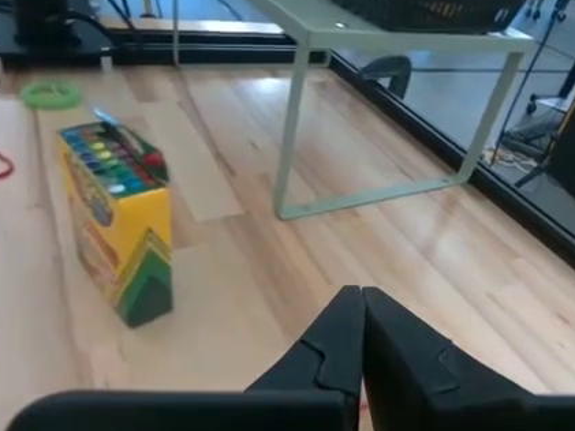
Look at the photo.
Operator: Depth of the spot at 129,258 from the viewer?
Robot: About 235 mm
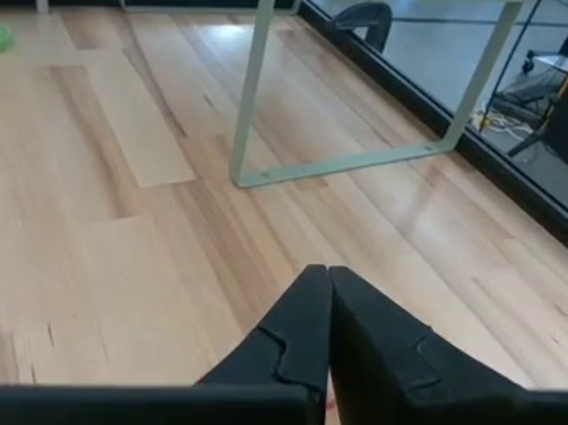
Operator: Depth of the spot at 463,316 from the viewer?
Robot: About 320 mm
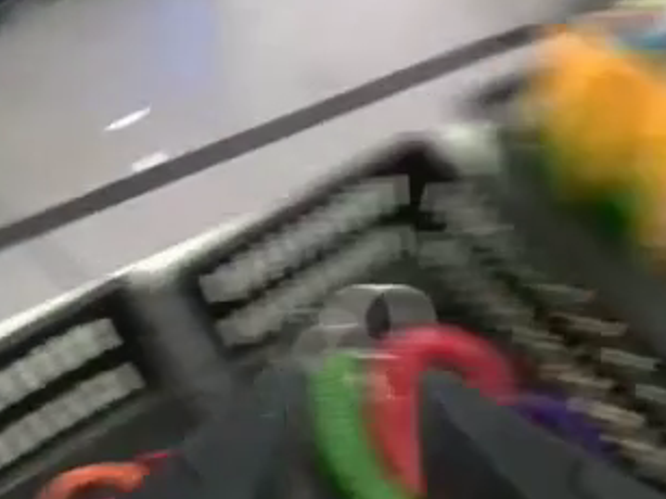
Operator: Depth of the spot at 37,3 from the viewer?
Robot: About 2141 mm
